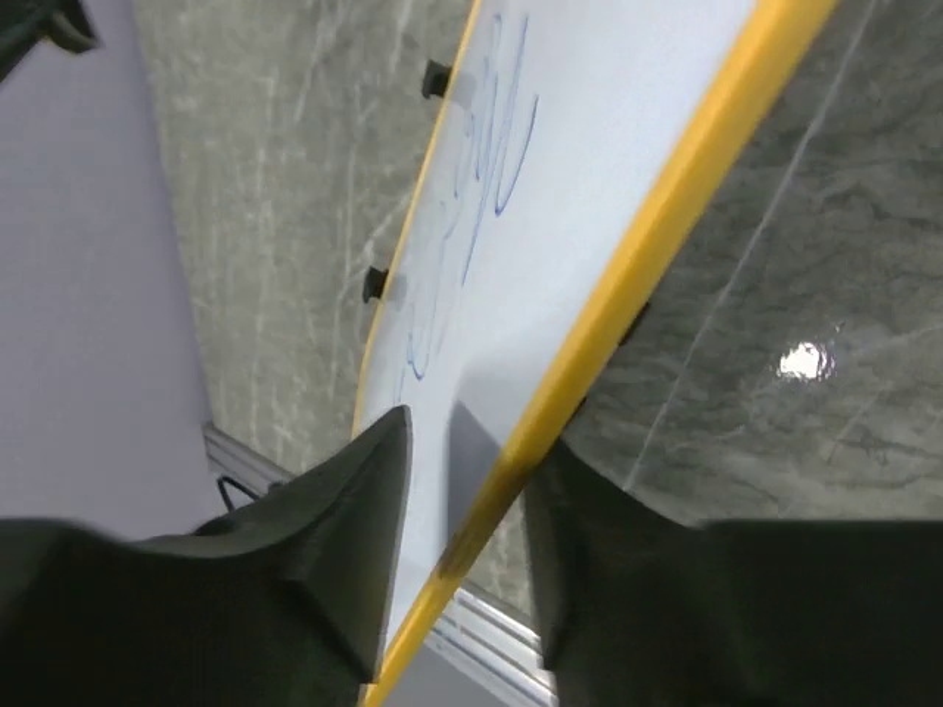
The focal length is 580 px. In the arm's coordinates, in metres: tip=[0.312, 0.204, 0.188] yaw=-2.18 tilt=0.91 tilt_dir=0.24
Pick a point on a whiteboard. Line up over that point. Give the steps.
Whiteboard: pixel (575, 96)
Spot straight below the gripper: (474, 417)
Offset right in the image ≈ 0.008 m
Offset up in the image ≈ 0.079 m
Image right, in the arm's axes = (cos(yaw), sin(yaw)) = (cos(-2.18), sin(-2.18)) = (-0.572, -0.820)
Image up, in the arm's axes = (-sin(yaw), cos(yaw)) = (0.820, -0.572)
Move = offset right · image right + offset up · image up = 0.008 · (-0.572, -0.820) + 0.079 · (0.820, -0.572) = (0.060, -0.052) m
Goal = tip + move = (0.312, 0.204) + (0.060, -0.052) = (0.372, 0.152) m
Length of the move = √(0.060² + (-0.052)²) = 0.079 m
Lined up before moving (within 0.02 m)? 0.079 ≥ 0.02, so no
